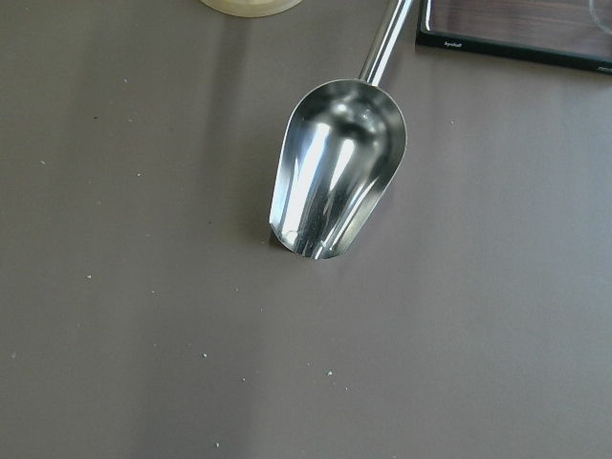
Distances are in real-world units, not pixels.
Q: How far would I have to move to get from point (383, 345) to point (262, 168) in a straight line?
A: 0.182 meters
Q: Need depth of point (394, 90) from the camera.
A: Looks like 0.406 meters.
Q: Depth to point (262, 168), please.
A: 0.389 meters or so.
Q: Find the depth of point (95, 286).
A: I'd say 0.367 meters.
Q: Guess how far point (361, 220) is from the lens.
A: 0.353 meters, roughly.
